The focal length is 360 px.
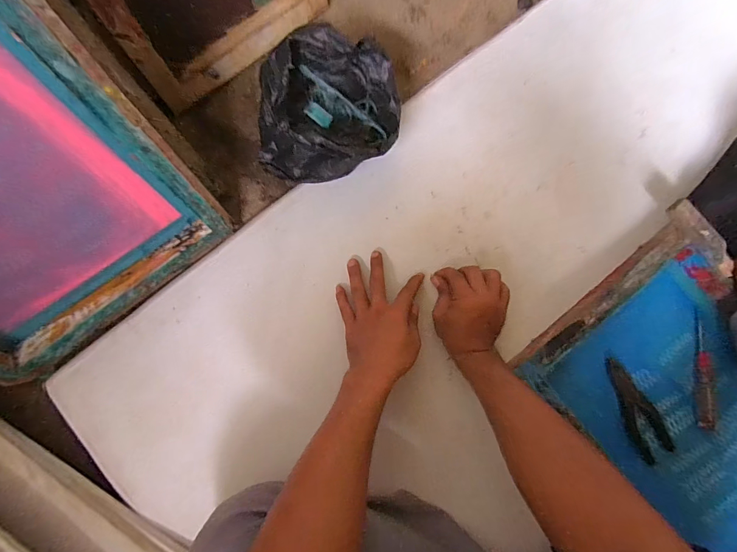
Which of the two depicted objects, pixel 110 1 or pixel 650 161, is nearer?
pixel 110 1

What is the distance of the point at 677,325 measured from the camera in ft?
1.737

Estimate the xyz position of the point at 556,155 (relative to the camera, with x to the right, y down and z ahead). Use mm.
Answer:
(297, -189, 567)

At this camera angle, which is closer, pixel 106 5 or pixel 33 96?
pixel 33 96

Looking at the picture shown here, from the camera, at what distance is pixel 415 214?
1.765 ft

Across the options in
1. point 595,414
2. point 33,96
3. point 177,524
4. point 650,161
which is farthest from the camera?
point 650,161

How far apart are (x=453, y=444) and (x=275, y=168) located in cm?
47.2

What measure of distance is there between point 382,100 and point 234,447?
505mm

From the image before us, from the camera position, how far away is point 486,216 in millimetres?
550

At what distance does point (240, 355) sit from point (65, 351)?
0.221m

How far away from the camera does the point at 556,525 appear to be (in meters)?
0.345

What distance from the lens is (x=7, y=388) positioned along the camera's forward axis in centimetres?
45.1

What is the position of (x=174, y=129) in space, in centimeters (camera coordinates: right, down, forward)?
(-23.0, -17.3, 42.5)

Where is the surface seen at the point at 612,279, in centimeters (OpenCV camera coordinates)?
(35.5, 0.5, 52.3)

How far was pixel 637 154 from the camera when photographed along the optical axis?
578 millimetres

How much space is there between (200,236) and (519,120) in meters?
0.511

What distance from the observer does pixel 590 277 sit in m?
0.539

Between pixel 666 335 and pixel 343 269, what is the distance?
0.481 metres

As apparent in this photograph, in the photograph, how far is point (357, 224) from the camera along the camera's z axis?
52.8 centimetres

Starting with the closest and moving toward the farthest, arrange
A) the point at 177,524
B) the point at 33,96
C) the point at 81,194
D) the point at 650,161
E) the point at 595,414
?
the point at 33,96 → the point at 81,194 → the point at 177,524 → the point at 595,414 → the point at 650,161

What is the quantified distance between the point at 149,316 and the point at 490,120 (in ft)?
1.896

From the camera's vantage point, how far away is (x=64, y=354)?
1.534 feet
